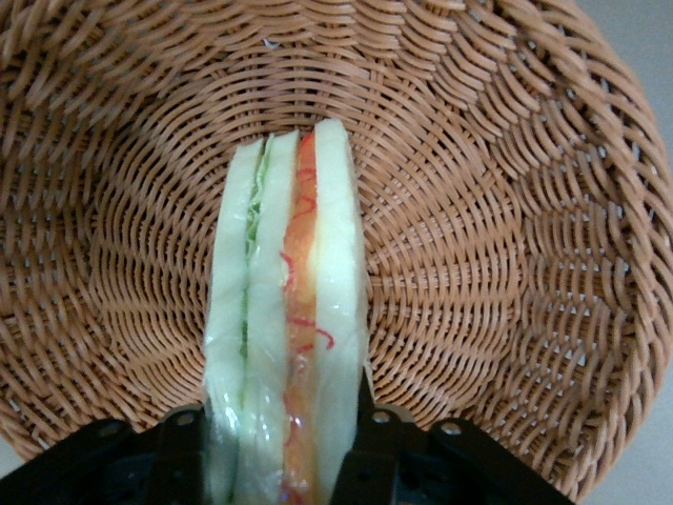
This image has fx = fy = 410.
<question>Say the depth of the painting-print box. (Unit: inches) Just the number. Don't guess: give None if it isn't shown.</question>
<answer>None</answer>
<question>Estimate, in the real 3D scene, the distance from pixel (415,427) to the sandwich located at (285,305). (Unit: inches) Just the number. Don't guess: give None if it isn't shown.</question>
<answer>2.0</answer>
